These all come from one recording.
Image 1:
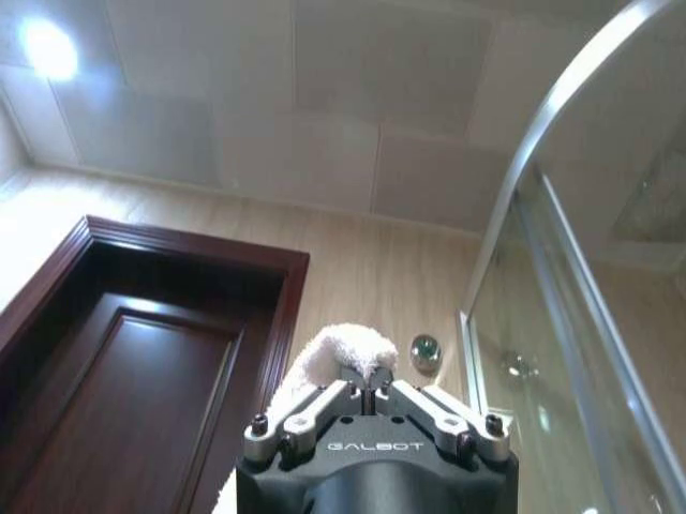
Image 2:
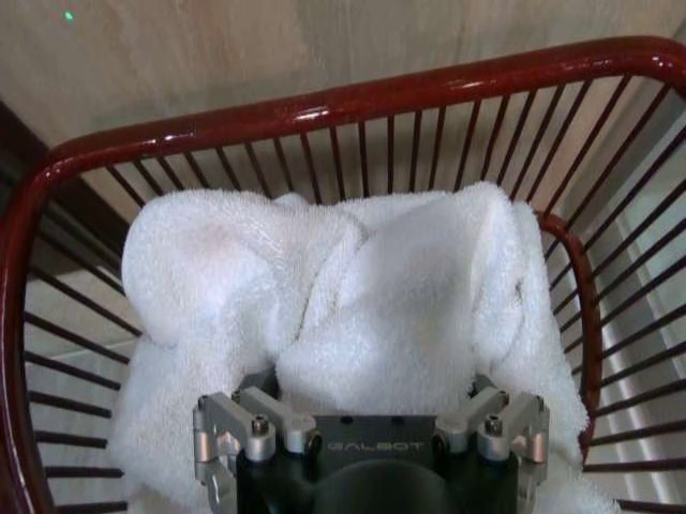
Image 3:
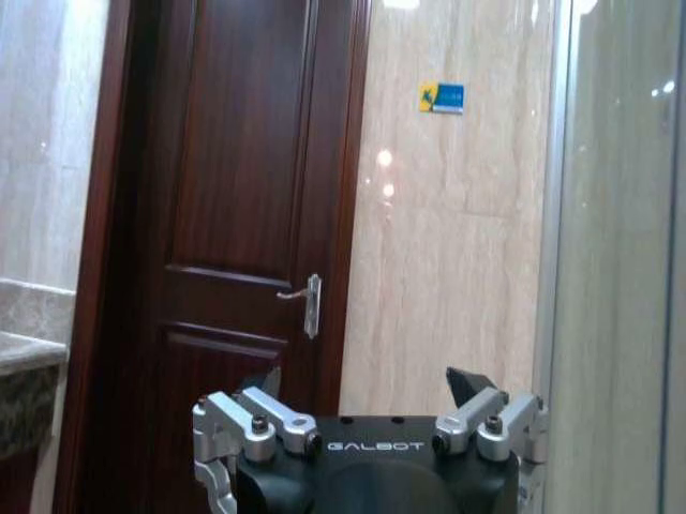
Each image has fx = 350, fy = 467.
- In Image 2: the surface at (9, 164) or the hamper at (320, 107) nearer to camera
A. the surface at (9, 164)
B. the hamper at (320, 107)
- B
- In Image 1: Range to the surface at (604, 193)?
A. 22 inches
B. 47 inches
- B
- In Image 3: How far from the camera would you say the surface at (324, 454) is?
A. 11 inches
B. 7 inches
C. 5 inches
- C
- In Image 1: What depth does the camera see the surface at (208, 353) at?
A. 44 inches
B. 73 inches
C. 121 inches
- A
